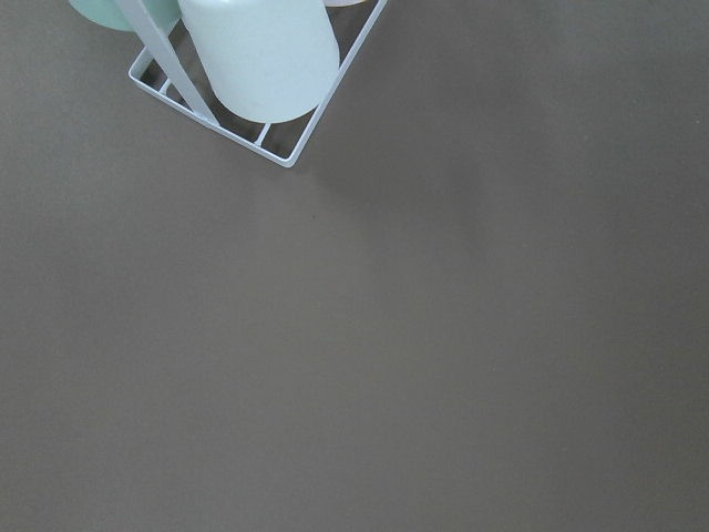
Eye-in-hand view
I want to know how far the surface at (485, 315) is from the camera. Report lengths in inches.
14.0 inches or so.

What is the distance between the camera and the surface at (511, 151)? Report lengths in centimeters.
36.9 centimeters or so.

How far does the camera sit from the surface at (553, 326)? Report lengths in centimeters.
Around 35.4 centimeters.

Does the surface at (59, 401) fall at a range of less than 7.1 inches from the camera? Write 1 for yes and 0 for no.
0

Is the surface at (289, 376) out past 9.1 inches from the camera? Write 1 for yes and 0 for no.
1

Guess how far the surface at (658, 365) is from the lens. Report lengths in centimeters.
I'd estimate 35.1 centimeters.

